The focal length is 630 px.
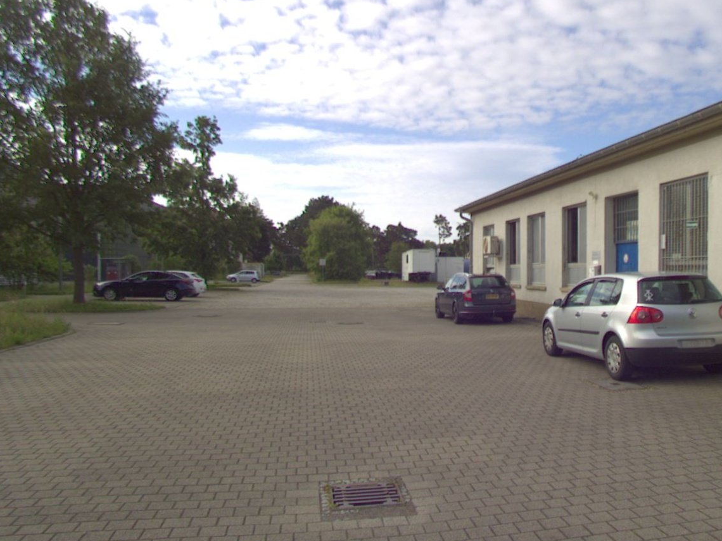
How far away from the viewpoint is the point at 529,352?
11.9 metres

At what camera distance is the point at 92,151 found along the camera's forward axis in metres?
23.2

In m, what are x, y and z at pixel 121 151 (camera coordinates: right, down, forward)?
(-8.40, -4.12, 23.87)

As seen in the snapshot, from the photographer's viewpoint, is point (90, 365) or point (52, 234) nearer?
point (90, 365)

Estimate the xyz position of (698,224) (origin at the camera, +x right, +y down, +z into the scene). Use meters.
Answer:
(6.25, -0.84, 11.02)

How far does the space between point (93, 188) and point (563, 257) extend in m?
17.3

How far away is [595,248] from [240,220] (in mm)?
40913

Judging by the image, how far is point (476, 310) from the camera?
17378mm

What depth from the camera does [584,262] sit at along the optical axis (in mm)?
16027

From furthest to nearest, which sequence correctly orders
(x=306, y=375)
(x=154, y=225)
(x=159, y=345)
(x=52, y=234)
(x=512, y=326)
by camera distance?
(x=154, y=225) > (x=52, y=234) > (x=512, y=326) > (x=159, y=345) > (x=306, y=375)

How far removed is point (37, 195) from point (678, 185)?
829 inches

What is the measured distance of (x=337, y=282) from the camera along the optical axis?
80255mm

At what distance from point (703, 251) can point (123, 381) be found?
9814mm

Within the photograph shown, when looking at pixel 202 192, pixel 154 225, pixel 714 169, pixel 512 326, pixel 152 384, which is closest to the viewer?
pixel 152 384

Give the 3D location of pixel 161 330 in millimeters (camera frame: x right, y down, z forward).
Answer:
(-5459, 1628, 18458)

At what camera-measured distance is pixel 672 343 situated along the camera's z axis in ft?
25.5

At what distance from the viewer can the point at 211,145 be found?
53.7m

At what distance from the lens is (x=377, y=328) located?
1922 cm

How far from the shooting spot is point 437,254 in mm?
75417

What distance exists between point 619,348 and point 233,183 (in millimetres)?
48501

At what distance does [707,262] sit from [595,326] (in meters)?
3.37

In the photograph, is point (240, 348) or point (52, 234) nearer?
point (240, 348)
